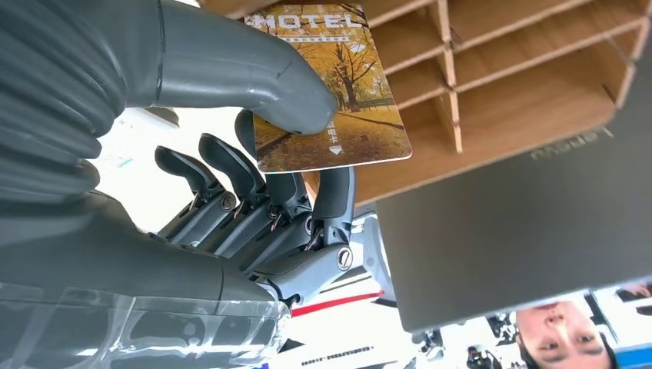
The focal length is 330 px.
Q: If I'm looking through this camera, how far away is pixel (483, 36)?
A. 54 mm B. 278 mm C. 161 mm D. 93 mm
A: C. 161 mm
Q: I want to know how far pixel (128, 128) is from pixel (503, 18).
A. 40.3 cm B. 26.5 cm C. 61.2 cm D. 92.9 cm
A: B. 26.5 cm
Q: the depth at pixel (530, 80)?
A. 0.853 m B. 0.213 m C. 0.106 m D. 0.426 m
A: B. 0.213 m
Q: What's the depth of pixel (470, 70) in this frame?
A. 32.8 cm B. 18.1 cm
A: B. 18.1 cm
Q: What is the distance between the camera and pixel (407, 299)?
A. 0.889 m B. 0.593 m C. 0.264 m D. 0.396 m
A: C. 0.264 m
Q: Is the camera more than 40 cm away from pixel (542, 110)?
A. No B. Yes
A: A. No
